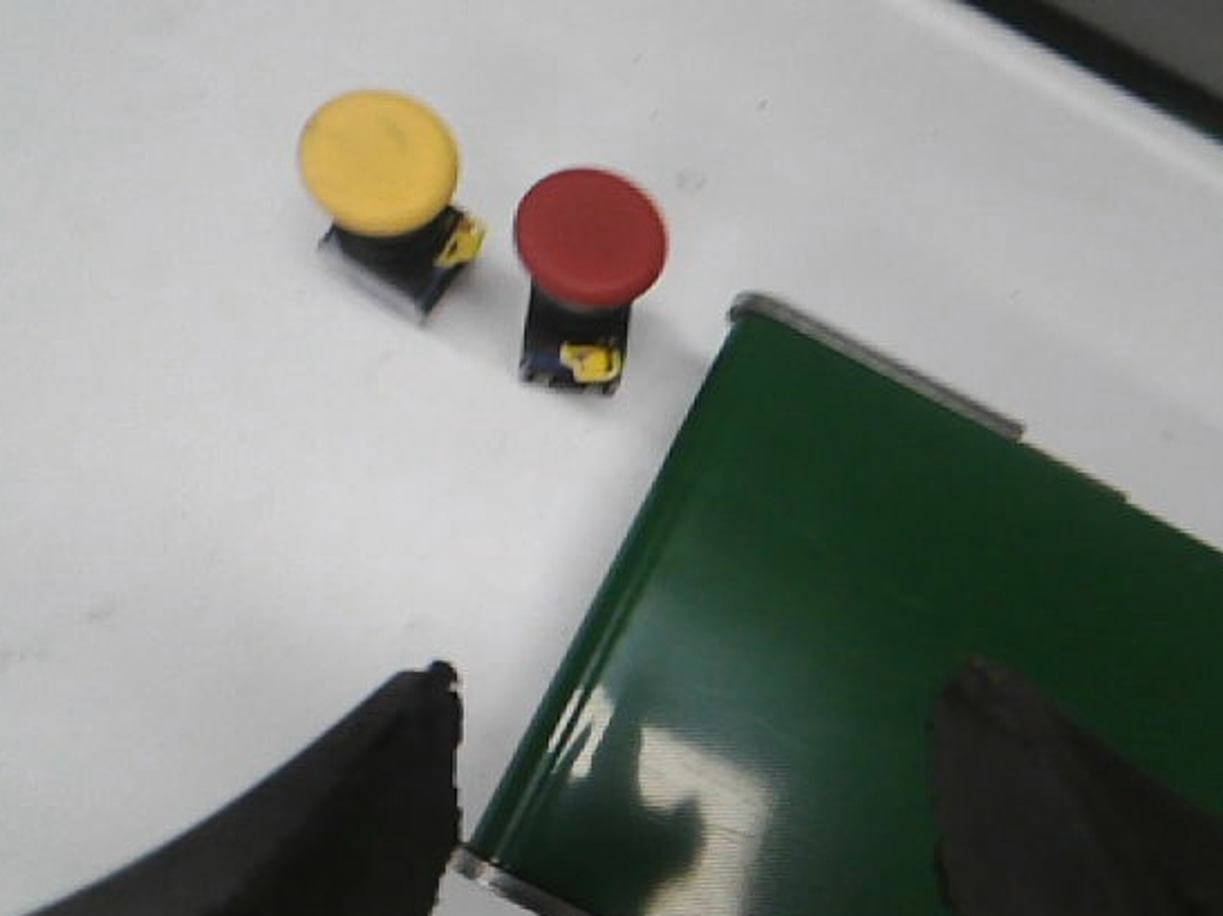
To pick up the red button located at (590,229), how wide is it across? (in centimetres) -> 3.7 cm.
how far between the yellow button located at (379,162) and the red button located at (590,229)
(in centimetres) -> 5.3 cm.
Would you mind estimating how wide the yellow button located at (379,162) is? (in centimetres) -> 3.8 cm.
